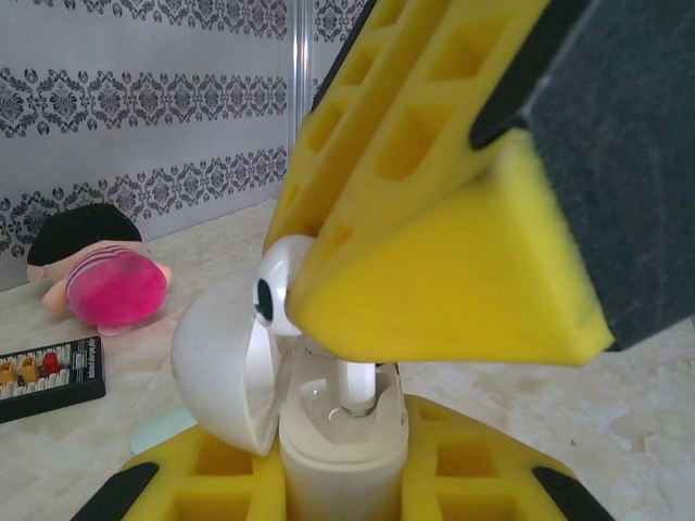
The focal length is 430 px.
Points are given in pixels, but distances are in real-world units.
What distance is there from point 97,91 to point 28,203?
6.40 inches

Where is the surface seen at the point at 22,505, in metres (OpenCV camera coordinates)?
(-0.192, 0.145, 0.255)

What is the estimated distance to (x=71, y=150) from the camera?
52.2cm

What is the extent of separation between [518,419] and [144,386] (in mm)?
307

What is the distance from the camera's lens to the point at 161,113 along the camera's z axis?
621 mm

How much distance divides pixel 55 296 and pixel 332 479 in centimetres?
46.3

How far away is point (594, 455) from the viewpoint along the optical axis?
0.309 m

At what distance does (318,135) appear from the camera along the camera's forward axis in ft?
0.263

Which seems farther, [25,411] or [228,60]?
[228,60]

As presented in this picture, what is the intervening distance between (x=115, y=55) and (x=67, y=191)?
18.5 cm

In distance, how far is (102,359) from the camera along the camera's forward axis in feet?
1.174

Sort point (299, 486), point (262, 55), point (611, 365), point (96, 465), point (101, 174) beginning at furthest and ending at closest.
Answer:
1. point (262, 55)
2. point (101, 174)
3. point (611, 365)
4. point (96, 465)
5. point (299, 486)

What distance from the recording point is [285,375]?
7.2 cm

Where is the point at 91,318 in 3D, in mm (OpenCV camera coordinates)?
(-239, 52, 407)

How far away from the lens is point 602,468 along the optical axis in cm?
29.9

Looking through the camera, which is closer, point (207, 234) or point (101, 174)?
point (101, 174)

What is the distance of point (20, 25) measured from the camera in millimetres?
449

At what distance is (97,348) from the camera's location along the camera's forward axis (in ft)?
1.209

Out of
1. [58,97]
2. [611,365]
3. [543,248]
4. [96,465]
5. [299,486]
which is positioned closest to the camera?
[543,248]

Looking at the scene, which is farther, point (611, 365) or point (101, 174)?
point (101, 174)

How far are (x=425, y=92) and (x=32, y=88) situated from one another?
22.71 inches

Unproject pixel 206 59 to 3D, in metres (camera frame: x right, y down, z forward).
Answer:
(-0.209, -0.322, 0.666)
